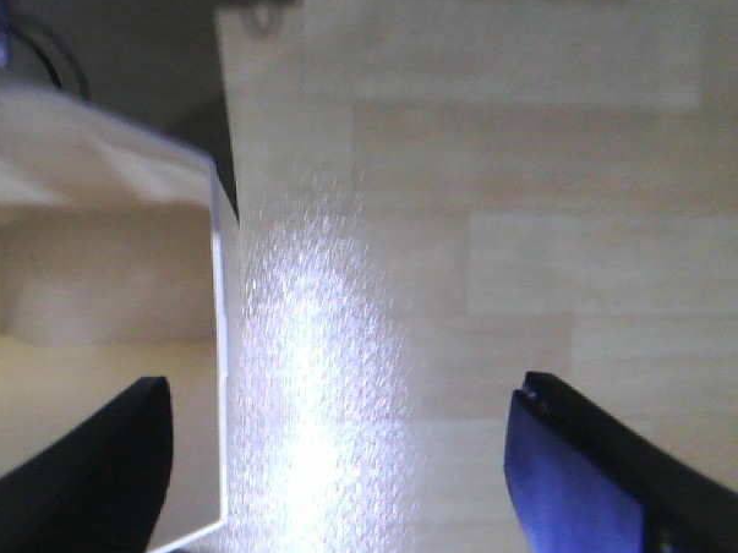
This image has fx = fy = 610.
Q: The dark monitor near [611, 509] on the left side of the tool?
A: No.
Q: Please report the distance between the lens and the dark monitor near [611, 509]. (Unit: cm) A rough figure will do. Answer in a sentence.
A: The depth of the dark monitor near [611, 509] is 8 cm.
